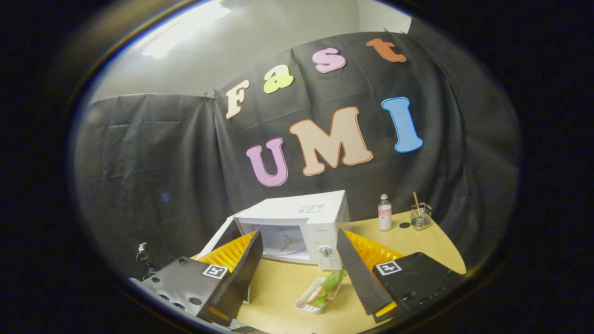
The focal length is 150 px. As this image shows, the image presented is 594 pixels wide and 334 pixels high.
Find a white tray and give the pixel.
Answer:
[303, 305]

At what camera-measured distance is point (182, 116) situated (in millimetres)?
775

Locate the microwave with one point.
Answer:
(297, 228)

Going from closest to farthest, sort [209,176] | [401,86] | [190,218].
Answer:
[401,86]
[190,218]
[209,176]

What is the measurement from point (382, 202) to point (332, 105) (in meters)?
0.56

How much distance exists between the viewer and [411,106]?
1.634 ft

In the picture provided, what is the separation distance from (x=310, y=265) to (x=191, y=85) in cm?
150.0

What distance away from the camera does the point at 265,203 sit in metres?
0.64

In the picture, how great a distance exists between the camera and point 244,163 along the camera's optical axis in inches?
36.37

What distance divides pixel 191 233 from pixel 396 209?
49.61 inches

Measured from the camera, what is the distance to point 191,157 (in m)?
0.83

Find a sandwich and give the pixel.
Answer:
[327,287]

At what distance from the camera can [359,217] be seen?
68.1 centimetres

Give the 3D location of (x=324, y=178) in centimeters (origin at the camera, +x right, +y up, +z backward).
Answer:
(12.8, -4.4, -72.5)

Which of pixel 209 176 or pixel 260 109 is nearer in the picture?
pixel 260 109

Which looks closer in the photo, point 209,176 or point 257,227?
point 257,227

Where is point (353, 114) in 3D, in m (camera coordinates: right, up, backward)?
(0.259, 0.296, -0.621)

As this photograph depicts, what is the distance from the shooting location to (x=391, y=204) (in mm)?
616

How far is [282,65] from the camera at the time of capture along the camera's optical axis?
732mm

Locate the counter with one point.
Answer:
(417, 245)

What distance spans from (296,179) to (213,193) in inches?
24.70
